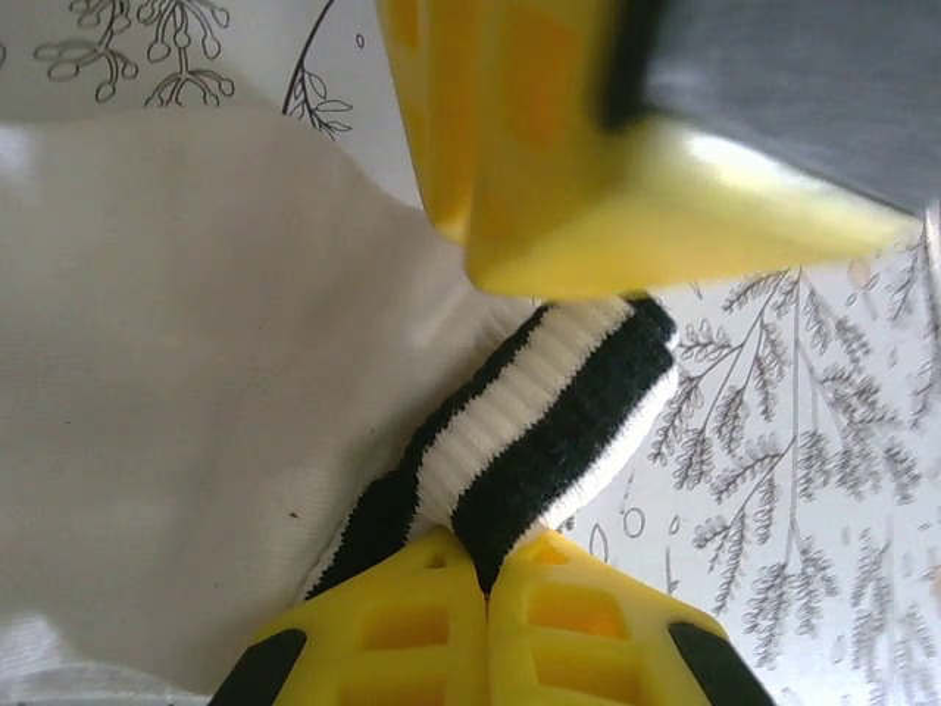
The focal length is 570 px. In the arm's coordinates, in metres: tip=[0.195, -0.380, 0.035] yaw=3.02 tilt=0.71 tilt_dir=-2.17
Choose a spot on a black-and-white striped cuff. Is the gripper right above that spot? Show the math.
Black-and-white striped cuff: pixel (566, 397)
Going straight down, the gripper lands at: (447, 545)
Error right in the image ≈ 0.004 m
Error up in the image ≈ 0.026 m
Image right, in the arm's axes = (cos(yaw), sin(yaw)) = (cos(3.02), sin(3.02)) = (-0.993, 0.121)
Image up, in the arm's axes = (-sin(yaw), cos(yaw)) = (-0.121, -0.993)
Move = error right * image right + error up * image up = 0.004 * (-0.993, 0.121) + 0.026 * (-0.121, -0.993) = (-0.007, -0.025) m
Goal = tip + move = (0.195, -0.380) + (-0.007, -0.025) = (0.188, -0.405) m
Length of the move = sqrt((-0.007)^2 + (-0.025)^2) = 0.026 m
Lined up (within 0.02 m)? 0.026 >= 0.02, so no
